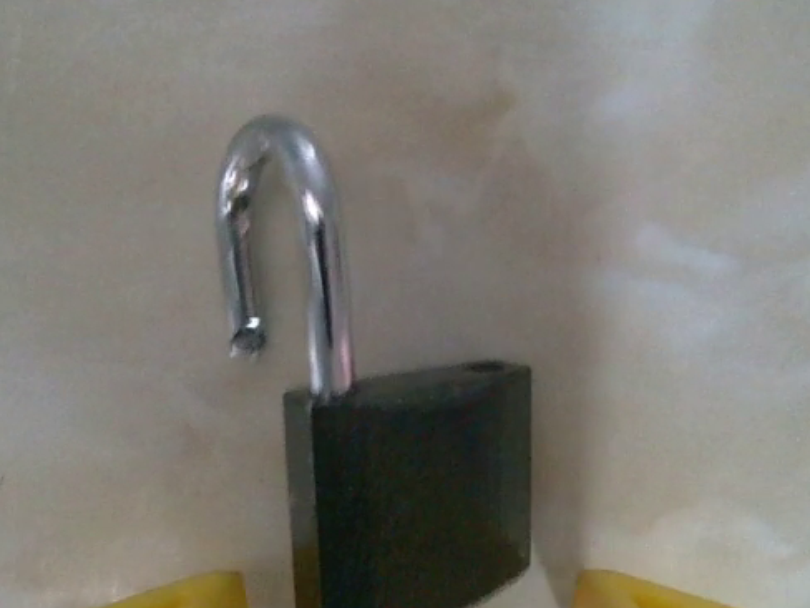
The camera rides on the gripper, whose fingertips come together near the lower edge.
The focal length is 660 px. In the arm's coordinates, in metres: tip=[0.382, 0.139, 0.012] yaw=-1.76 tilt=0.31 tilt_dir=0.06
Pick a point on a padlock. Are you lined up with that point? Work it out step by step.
Padlock: pixel (409, 519)
Spot straight below the gripper: (409, 604)
Offset right in the picture ≈ 0.002 m
Offset up in the picture ≈ 0.019 m
Picture right, in the arm's axes = (cos(yaw), sin(yaw)) = (cos(-1.76), sin(-1.76)) = (-0.188, -0.982)
Picture up, in the arm's axes = (-sin(yaw), cos(yaw)) = (0.982, -0.188)
Move = offset right * picture right + offset up * picture up = 0.002 * (-0.188, -0.982) + 0.019 * (0.982, -0.188) = (0.018, -0.006) m
New position = tip + move = (0.382, 0.139) + (0.018, -0.006) = (0.400, 0.133) m
Distance to move = sqrt(0.018^2 + (-0.006)^2) = 0.019 m
Lined up (within 0.02 m)? 0.019 < 0.02, so yes
